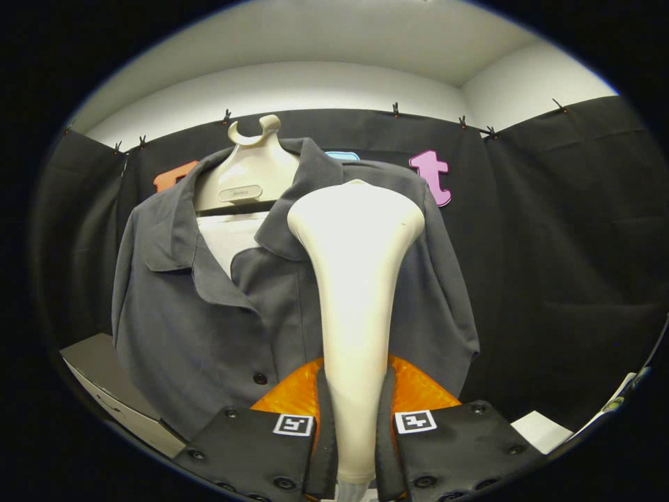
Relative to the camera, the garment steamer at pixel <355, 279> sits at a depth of 11.6 centimetres.
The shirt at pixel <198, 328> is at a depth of 19.7 centimetres.
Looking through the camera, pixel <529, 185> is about 71.2 centimetres away.
